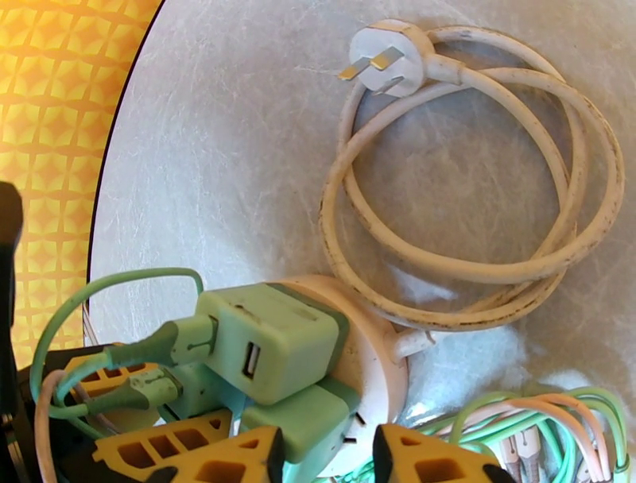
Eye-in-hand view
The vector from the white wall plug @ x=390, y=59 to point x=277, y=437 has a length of 0.137 m.
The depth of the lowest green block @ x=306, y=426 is 0.096 m.
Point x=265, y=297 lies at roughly 0.120 m from the camera.
